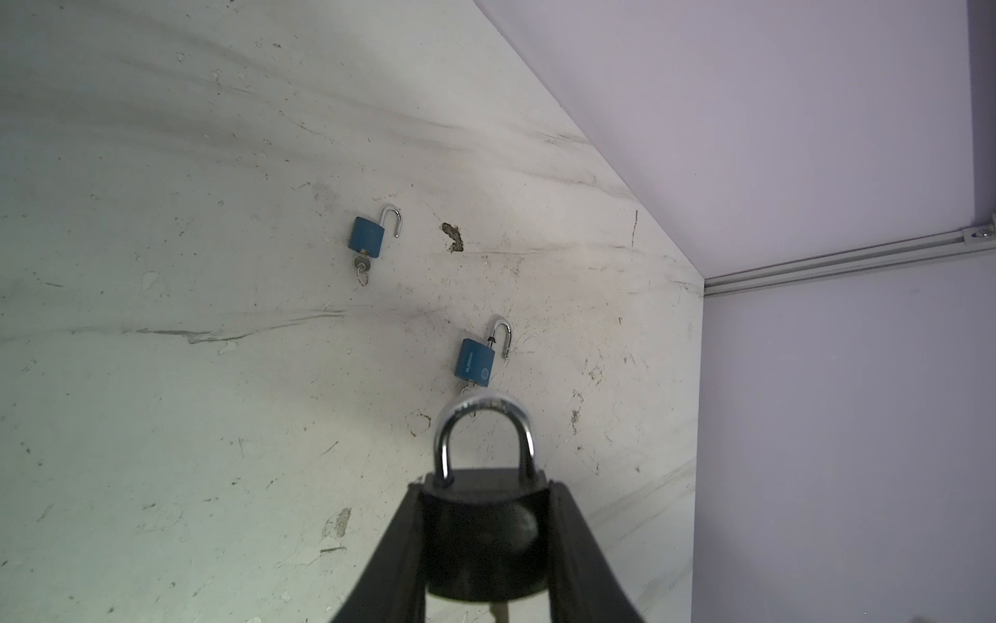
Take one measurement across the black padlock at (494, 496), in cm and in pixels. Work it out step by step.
Physical span ≈ 3.1 cm
Edges: (422, 495), (549, 497)
Span in the image = √((549 - 422)² + (497 - 495)²) = 127 px
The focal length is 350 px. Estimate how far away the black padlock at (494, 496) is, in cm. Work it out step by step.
Depth = focal length × physical span / span in the image = 350 × 3.1 / 127 = 8.5 cm
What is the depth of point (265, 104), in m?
0.26
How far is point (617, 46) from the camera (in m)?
0.44
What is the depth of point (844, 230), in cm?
58.3
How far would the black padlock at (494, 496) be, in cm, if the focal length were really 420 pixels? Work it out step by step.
Depth = focal length × physical span / span in the image = 420 × 3.1 / 127 = 10.3 cm
